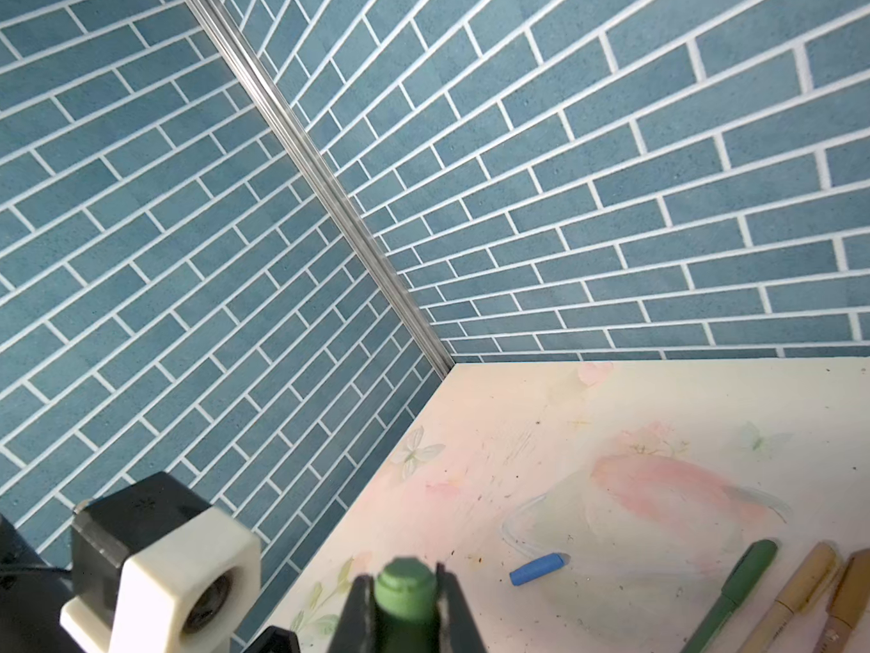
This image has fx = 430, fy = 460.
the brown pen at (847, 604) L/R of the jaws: right
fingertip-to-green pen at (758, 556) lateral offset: 0.295 metres to the right
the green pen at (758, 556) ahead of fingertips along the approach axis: 0.179 metres
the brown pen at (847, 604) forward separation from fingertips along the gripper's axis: 0.130 metres
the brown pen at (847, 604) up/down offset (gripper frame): 0.198 metres down
